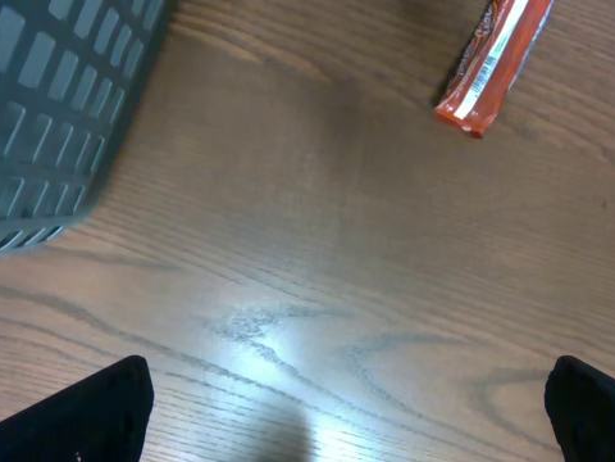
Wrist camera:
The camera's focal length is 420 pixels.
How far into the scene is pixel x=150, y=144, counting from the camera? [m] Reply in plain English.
Pixel x=150, y=144 sits about 0.355 m away.
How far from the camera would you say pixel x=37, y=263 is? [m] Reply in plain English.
It's 0.361 m away.
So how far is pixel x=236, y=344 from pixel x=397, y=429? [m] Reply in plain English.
~0.157 m
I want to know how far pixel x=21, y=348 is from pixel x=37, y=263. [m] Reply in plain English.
Roughly 0.071 m.
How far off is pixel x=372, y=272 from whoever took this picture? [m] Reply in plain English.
Its depth is about 0.350 m.
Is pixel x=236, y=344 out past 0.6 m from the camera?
No
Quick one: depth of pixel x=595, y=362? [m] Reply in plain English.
Roughly 0.344 m from the viewpoint.
